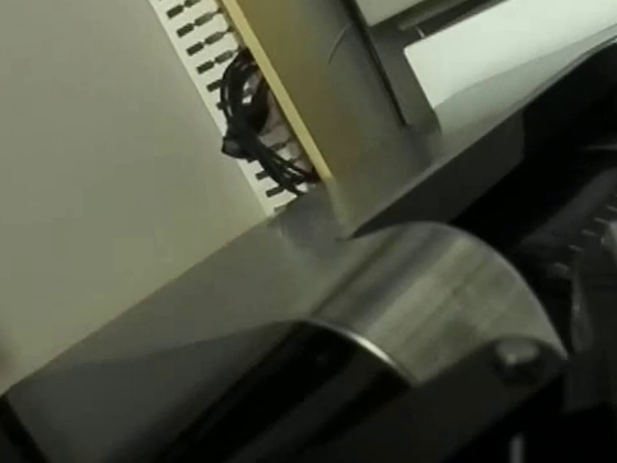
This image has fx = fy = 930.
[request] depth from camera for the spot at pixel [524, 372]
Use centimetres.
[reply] 11.4 cm.
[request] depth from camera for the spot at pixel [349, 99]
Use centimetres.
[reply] 61.5 cm.
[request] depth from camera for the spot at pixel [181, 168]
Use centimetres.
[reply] 60.7 cm.
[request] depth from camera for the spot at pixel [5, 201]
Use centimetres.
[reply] 54.0 cm.
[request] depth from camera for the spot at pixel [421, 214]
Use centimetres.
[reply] 28.0 cm.
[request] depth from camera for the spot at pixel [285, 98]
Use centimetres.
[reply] 58.1 cm.
